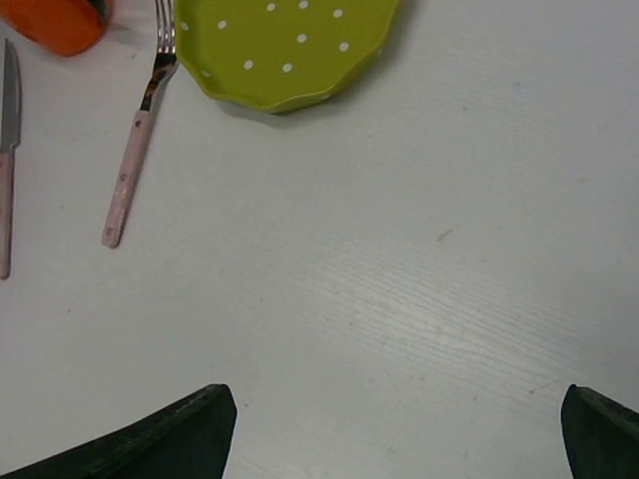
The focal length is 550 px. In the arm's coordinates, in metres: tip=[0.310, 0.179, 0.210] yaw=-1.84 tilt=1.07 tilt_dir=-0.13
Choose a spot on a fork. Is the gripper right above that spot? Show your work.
Fork: pixel (137, 126)
Going straight down, the gripper lands at: (476, 415)
Gap right in the picture ~ -0.272 m
Gap up in the picture ~ 0.236 m
Picture right, in the arm's axes = (cos(yaw), sin(yaw)) = (cos(-1.84), sin(-1.84)) = (-0.266, -0.964)
Picture up, in the arm's axes = (-sin(yaw), cos(yaw)) = (0.964, -0.266)
Move = gap right * picture right + gap up * picture up = -0.272 * (-0.266, -0.964) + 0.236 * (0.964, -0.266) = (0.300, 0.199) m
Goal = tip + move = (0.310, 0.179) + (0.300, 0.199) = (0.610, 0.378) m
Length of the move = sqrt(0.300**2 + 0.199**2) = 0.360 m
Lined up (within 0.02 m)? 0.360 >= 0.02, so no
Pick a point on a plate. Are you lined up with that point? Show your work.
Plate: pixel (295, 42)
Going straight down, the gripper lands at: (476, 415)
Gap right in the picture ~ -0.130 m
Gap up in the picture ~ 0.285 m
Picture right, in the arm's axes = (cos(yaw), sin(yaw)) = (cos(-1.84), sin(-1.84)) = (-0.266, -0.964)
Picture up, in the arm's axes = (-sin(yaw), cos(yaw)) = (0.964, -0.266)
Move = gap right * picture right + gap up * picture up = -0.130 * (-0.266, -0.964) + 0.285 * (0.964, -0.266) = (0.309, 0.050) m
Goal = tip + move = (0.310, 0.179) + (0.309, 0.050) = (0.619, 0.229) m
Length of the move = sqrt(0.309**2 + 0.050**2) = 0.313 m
Lined up (within 0.02 m)? 0.313 >= 0.02, so no
